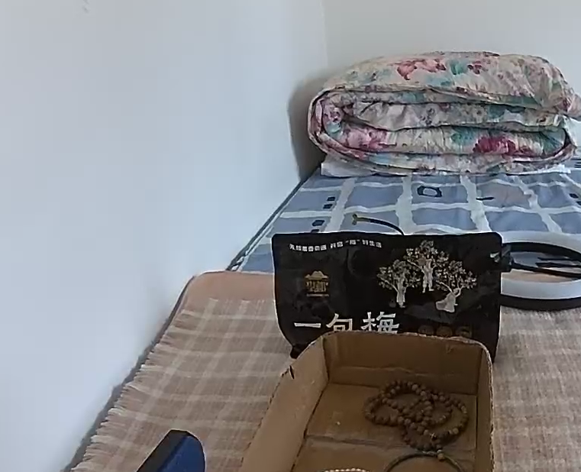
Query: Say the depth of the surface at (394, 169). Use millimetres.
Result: approximately 1220 millimetres
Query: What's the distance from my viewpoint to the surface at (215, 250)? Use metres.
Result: approximately 0.807 metres
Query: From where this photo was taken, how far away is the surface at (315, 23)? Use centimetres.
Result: approximately 146.9 centimetres
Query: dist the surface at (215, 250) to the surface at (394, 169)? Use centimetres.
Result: approximately 60.7 centimetres
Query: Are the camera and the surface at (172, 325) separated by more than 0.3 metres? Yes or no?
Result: yes
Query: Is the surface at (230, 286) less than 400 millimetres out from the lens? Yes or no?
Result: no
